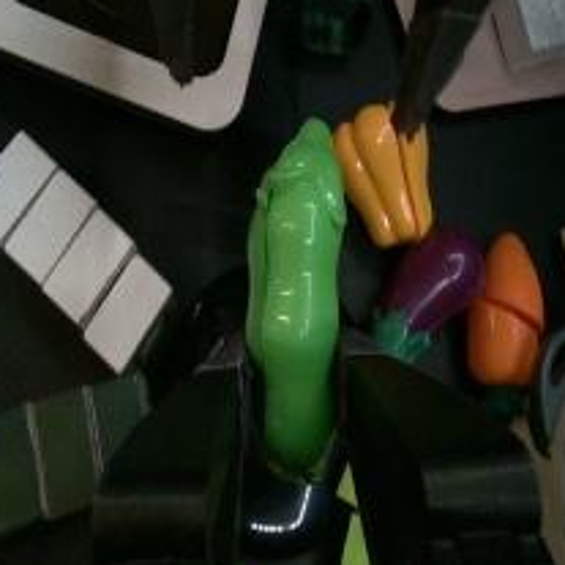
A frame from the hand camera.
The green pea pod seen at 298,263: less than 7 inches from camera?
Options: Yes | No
Yes
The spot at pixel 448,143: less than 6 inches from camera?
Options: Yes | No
No
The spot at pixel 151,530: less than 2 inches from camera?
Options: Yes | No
No
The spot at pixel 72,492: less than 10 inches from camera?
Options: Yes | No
Yes
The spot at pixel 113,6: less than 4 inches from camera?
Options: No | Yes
No
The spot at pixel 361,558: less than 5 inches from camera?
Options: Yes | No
No
